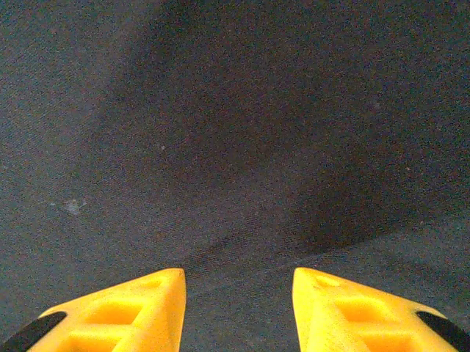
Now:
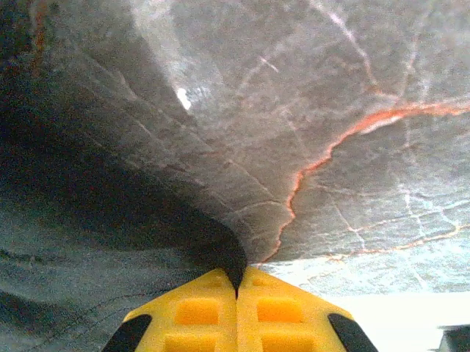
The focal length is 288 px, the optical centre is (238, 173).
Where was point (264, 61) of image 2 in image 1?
out of view
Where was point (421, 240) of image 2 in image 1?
out of view
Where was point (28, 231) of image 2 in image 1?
out of view
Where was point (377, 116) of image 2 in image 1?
out of view
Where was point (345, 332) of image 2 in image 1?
on the gripper
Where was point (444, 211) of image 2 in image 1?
out of view
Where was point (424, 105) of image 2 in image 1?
out of view
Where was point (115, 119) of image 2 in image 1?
out of view
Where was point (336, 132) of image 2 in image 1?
out of view
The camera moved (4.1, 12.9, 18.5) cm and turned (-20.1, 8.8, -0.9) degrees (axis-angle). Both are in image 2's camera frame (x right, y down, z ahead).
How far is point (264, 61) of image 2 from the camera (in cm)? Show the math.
Match in image 1: out of view, so can't triangulate
Depth ≈ 5.1 cm
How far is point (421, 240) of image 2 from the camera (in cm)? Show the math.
Match in image 1: out of view, so can't triangulate
Depth ≈ 8.1 cm
